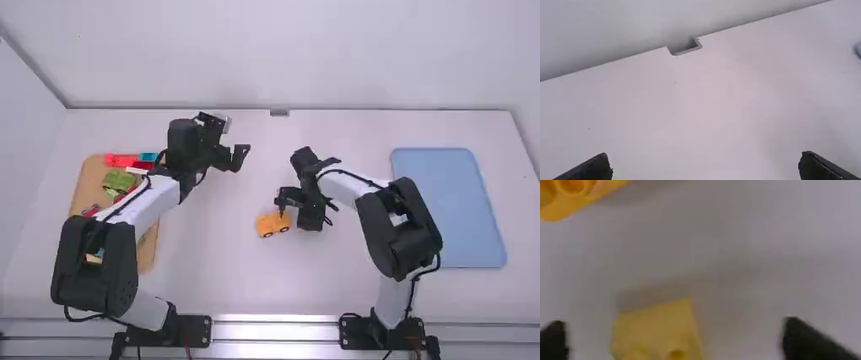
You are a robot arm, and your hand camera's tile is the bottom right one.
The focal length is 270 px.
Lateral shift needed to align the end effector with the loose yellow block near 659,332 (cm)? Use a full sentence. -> I need to move sideways to line up with the loose yellow block near 659,332, and the move is 0.6cm left.
